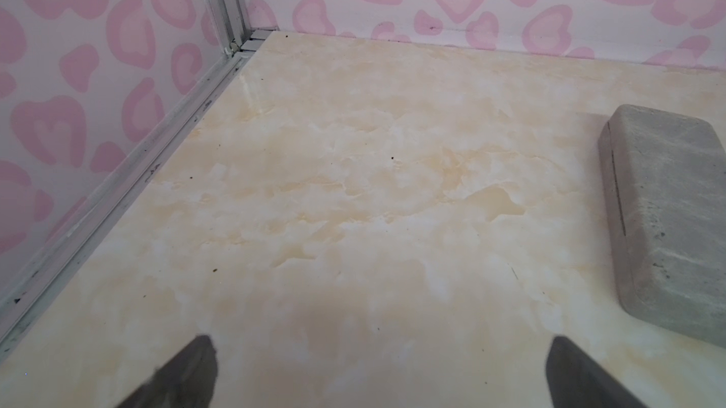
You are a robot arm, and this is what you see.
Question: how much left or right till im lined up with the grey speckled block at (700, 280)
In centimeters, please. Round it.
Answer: 17 to the right

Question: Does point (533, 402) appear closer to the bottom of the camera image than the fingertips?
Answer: yes

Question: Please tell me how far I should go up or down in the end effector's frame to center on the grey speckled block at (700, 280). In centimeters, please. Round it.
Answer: 4 down

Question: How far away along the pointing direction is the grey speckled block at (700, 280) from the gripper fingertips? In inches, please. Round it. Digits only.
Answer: 3

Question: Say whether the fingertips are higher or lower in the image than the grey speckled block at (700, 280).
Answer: lower

